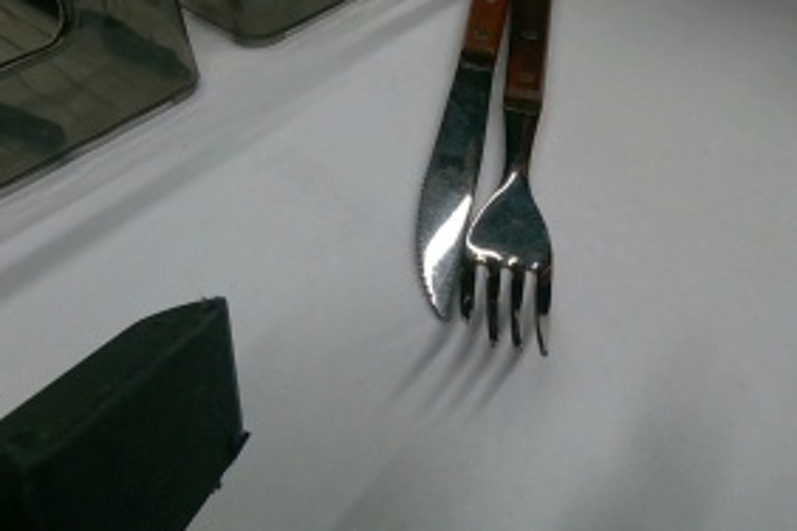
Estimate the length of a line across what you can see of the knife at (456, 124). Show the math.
Physical span ~ 1.4 cm
Edge pixels: (441, 122), (485, 130)
Span in pixels = sqrt((485 - 441)**2 + (130 - 122)**2) = 45 px
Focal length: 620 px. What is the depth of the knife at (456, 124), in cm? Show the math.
Distance from the camera = focal length * physical span / span in pixels = 620 * 1.4 / 45 = 19.3 cm
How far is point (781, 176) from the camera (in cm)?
20.4
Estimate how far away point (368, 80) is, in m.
0.213
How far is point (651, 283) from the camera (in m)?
0.169
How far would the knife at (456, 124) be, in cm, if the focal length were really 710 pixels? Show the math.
Distance from the camera = focal length * physical span / span in pixels = 710 * 1.4 / 45 = 22.1 cm
